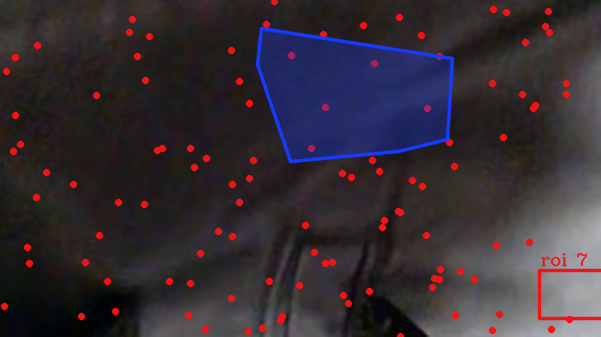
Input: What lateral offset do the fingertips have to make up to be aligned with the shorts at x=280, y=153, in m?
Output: 0.006m right
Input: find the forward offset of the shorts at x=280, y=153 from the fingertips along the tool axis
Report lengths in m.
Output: about 0.017m
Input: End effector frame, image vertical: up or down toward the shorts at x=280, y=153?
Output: up
